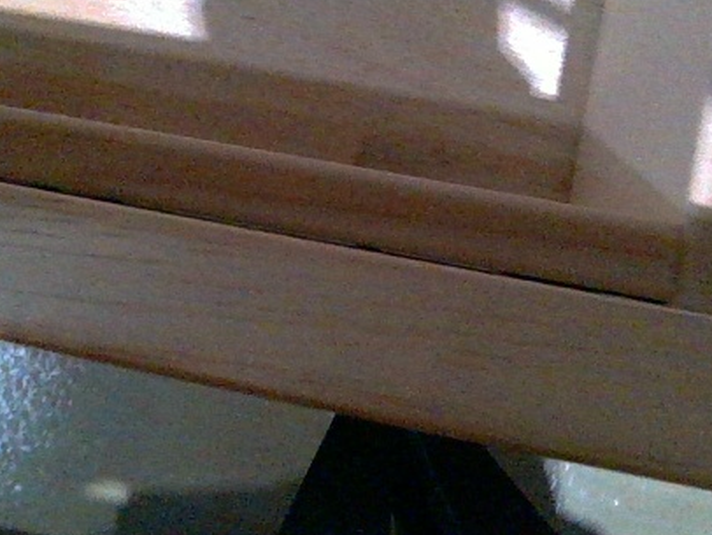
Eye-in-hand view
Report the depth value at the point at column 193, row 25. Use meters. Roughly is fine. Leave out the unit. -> 0.17
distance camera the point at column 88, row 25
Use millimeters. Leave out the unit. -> 170
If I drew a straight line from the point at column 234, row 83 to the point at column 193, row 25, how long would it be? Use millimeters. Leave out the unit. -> 19
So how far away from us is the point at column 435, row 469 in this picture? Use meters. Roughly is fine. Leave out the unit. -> 0.08
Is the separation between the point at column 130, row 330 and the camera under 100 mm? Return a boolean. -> true
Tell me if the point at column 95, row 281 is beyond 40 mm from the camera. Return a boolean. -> true
